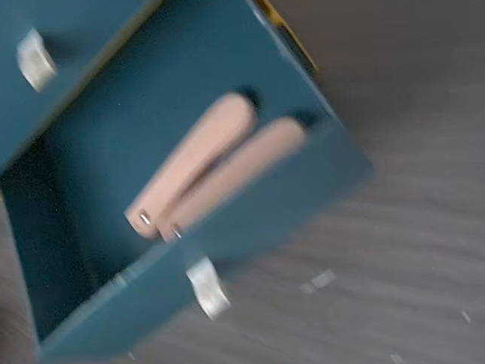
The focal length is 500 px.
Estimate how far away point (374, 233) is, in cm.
31.4
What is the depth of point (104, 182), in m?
0.34
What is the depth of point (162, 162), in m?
0.32
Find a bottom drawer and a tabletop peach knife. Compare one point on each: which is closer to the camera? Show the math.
Bottom drawer: at (142, 106), depth ≈ 33.3 cm
Tabletop peach knife: at (228, 118), depth ≈ 27.8 cm
Comparison: 27.8 < 33.3
Closer to the camera: tabletop peach knife
